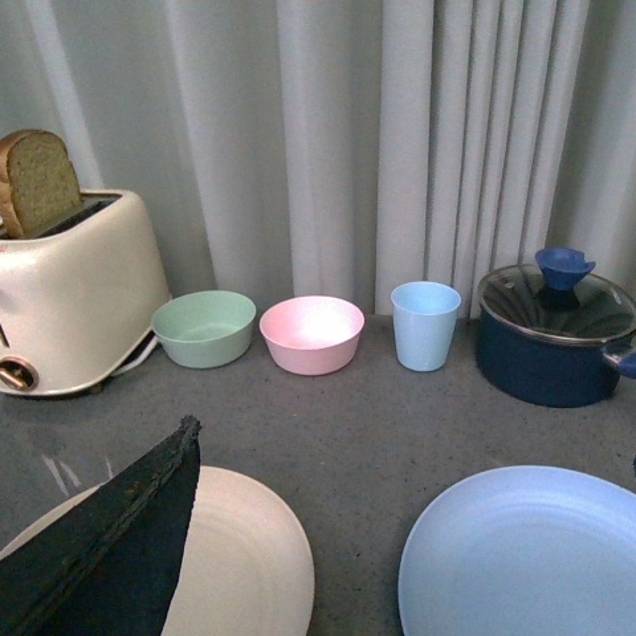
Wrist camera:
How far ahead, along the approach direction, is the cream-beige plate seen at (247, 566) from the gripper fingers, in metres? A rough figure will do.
Around 0.16 m forward.
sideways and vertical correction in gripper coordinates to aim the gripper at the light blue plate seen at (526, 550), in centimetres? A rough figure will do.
The sideways and vertical offset from the gripper's axis to the light blue plate seen at (526, 550) is 11 cm to the right and 27 cm down.
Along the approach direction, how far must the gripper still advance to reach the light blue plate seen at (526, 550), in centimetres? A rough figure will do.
Something like 18 cm.
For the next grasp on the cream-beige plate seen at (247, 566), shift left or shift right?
Going by the photo, left.
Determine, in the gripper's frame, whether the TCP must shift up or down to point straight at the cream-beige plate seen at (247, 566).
For pointing at the cream-beige plate seen at (247, 566), the required vertical shift in the tool frame is down.
